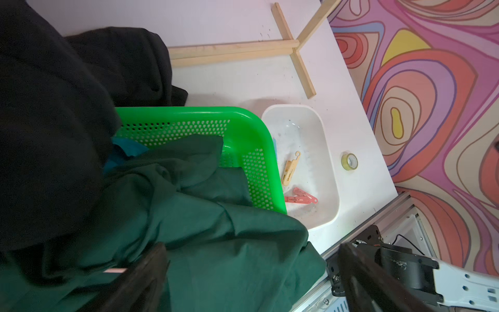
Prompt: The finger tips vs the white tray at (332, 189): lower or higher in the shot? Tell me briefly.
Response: In the shot, the finger tips appear lower than the white tray at (332, 189).

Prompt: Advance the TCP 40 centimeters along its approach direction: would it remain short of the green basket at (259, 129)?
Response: No.

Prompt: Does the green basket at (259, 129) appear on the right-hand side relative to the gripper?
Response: Yes.

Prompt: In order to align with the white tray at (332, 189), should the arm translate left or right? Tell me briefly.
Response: For the white tray at (332, 189), it's right.

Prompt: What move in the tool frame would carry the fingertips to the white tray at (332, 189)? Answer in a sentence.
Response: It's 18.3 centimeters to the right, 15.5 centimeters down and 25.1 centimeters forward in the gripper's frame.

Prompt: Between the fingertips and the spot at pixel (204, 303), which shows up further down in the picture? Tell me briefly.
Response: The spot at pixel (204, 303) is further down in the picture.

